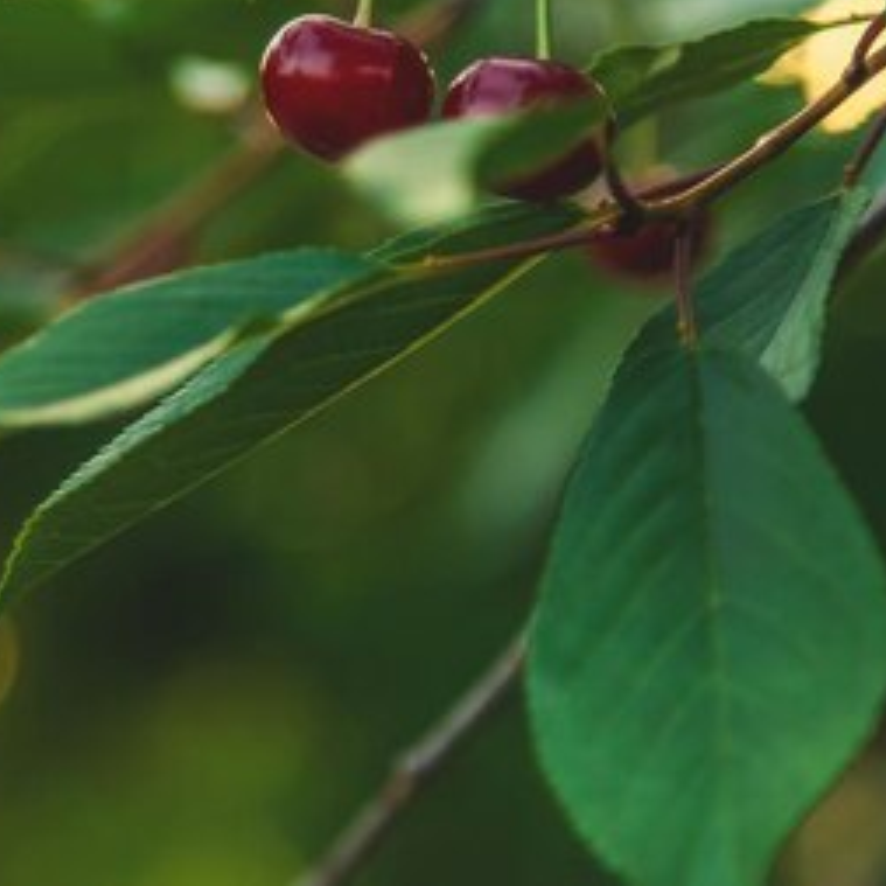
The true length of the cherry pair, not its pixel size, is 0.040 m.
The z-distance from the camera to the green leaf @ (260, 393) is 0.408 m.
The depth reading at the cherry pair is 0.444 m.
